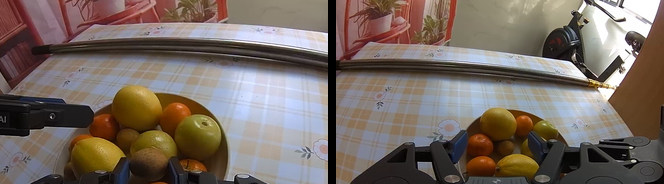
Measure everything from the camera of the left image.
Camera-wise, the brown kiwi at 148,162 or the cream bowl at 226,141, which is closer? brown kiwi
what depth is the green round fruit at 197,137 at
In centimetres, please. 20
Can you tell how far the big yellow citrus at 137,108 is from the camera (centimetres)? 24
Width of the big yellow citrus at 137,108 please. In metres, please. 0.06
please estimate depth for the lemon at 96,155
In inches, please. 8
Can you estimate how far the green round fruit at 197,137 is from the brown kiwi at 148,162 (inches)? 3
